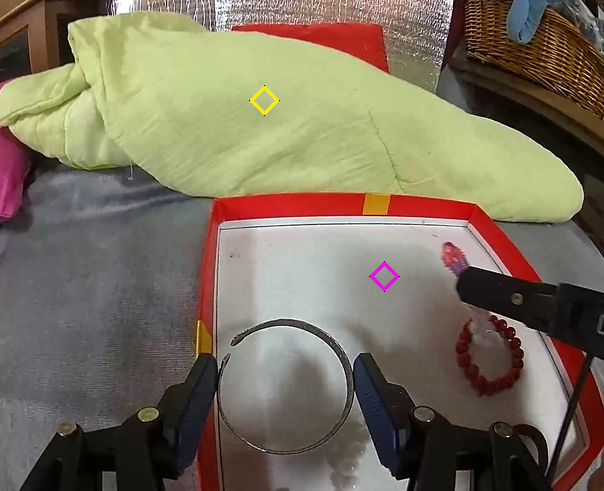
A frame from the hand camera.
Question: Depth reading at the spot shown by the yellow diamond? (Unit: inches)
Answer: 9.2 inches

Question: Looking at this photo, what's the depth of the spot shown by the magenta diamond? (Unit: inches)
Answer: 8.2 inches

